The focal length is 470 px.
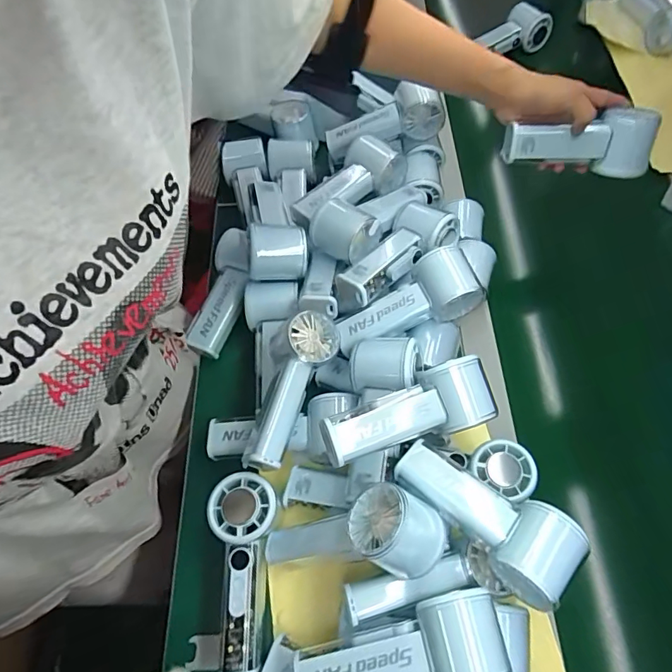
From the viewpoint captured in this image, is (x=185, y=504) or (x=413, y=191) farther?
(x=413, y=191)

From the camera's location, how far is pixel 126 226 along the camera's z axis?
0.23m

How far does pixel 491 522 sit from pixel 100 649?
0.91 meters

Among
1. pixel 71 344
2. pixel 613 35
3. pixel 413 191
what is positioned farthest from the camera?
pixel 613 35

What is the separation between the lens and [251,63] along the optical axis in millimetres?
364

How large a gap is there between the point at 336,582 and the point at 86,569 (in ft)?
0.78

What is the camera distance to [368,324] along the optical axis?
0.47 metres

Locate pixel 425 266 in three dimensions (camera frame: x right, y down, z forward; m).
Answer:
(0.094, -0.072, 0.477)

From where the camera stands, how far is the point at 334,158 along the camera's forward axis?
62.1 cm

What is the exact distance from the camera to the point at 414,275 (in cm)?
47.8

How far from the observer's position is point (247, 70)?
1.205ft

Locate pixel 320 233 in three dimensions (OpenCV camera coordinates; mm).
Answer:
(-14, -111, 514)

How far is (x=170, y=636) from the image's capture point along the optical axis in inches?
16.29

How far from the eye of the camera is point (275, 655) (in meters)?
0.38

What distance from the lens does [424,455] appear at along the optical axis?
39.4cm

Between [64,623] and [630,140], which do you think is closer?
[630,140]

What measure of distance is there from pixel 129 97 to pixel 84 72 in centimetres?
2.4

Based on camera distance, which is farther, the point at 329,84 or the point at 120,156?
the point at 329,84

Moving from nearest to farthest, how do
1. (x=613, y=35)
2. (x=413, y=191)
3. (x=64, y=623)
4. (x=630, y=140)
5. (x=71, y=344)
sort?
(x=71, y=344)
(x=630, y=140)
(x=413, y=191)
(x=613, y=35)
(x=64, y=623)

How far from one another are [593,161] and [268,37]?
1.119ft

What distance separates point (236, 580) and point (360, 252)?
1.077 feet

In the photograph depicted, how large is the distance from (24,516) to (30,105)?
1.013 ft

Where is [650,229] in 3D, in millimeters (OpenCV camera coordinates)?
(456, -154, 643)
